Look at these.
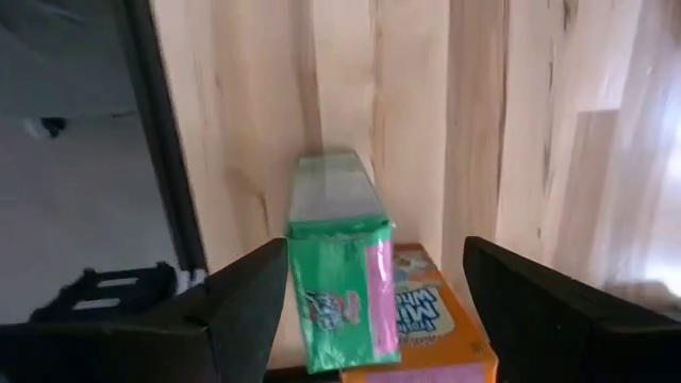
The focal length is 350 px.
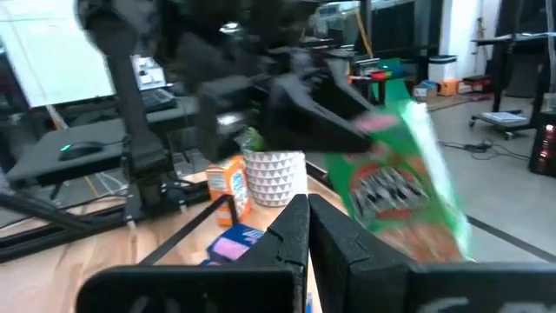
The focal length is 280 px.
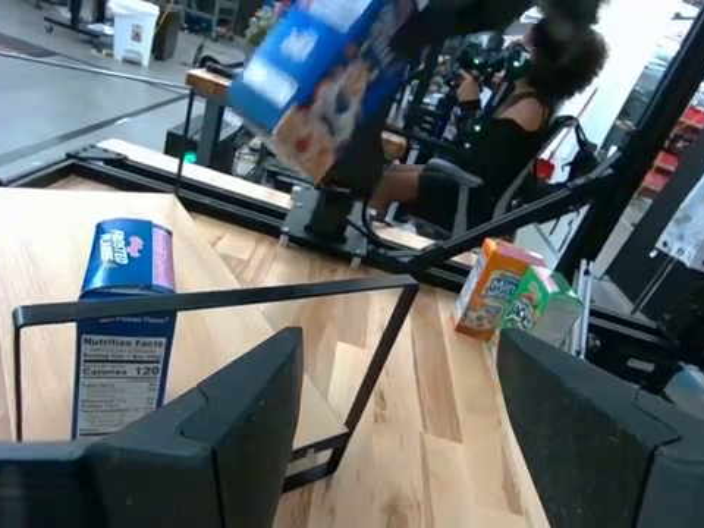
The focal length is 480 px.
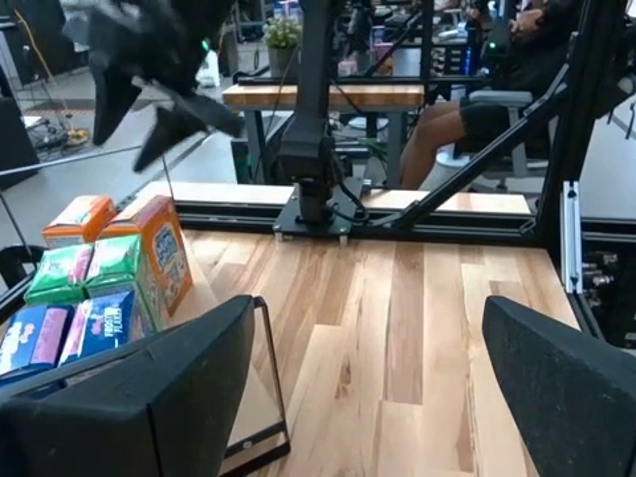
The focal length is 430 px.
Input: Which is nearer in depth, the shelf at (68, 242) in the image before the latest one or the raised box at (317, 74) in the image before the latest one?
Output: the raised box
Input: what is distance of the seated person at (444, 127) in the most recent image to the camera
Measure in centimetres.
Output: I'd say 227.6cm.
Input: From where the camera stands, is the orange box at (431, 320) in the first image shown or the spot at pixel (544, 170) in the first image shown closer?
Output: It's the orange box at (431, 320) in the first image shown.
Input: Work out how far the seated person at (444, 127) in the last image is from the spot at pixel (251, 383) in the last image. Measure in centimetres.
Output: Straight line: 214.0cm.
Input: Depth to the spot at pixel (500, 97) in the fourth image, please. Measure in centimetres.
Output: That's 202.9cm.
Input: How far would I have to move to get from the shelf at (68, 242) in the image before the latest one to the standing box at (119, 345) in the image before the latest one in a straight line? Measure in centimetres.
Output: That's roughly 28.0cm.
